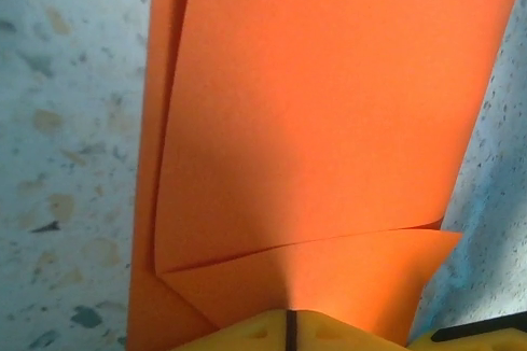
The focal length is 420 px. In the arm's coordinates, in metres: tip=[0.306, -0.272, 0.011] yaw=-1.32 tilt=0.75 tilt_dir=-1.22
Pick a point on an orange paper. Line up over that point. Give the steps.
Orange paper: pixel (327, 69)
Spot straight below the gripper: (284, 325)
Offset right in the picture ≈ 0.009 m
Offset up in the picture ≈ 0.055 m
Picture right, in the arm's axes = (cos(yaw), sin(yaw)) = (cos(-1.32), sin(-1.32)) = (0.248, -0.969)
Picture up, in the arm's axes = (-sin(yaw), cos(yaw)) = (0.969, 0.248)
Move = offset right × picture right + offset up × picture up = 0.009 × (0.248, -0.969) + 0.055 × (0.969, 0.248) = (0.056, 0.005) m
Target = tip + move = (0.306, -0.272) + (0.056, 0.005) = (0.362, -0.267) m
Distance to move = √(0.056² + 0.005²) = 0.056 m
Lined up before moving (within 0.02 m)? 0.056 ≥ 0.02, so no
